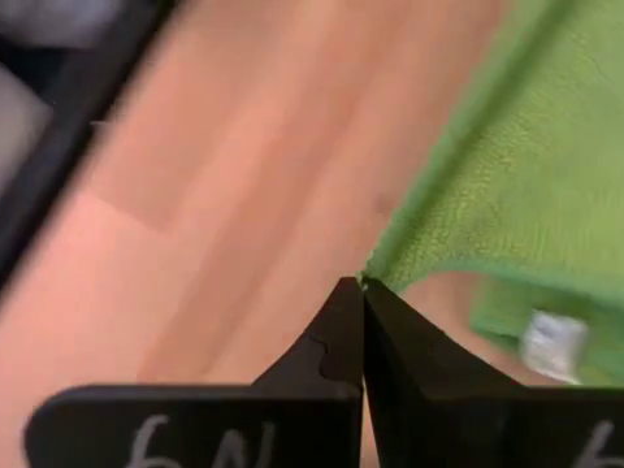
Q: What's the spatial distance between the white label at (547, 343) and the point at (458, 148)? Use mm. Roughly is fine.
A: About 78 millimetres, straight-line.
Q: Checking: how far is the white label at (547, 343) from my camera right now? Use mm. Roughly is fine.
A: The white label at (547, 343) sits about 150 millimetres away.
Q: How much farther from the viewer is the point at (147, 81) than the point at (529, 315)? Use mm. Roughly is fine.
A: The point at (147, 81) is farther by 36 millimetres.
